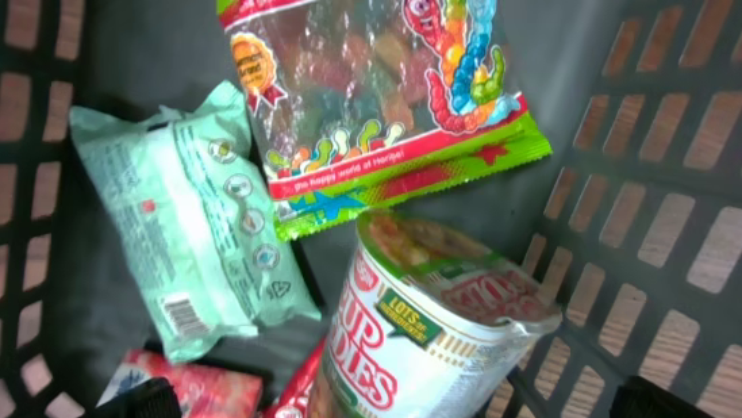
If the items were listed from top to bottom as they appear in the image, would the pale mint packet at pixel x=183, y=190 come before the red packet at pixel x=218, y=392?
Yes.
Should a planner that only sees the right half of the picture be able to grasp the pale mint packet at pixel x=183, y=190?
No.
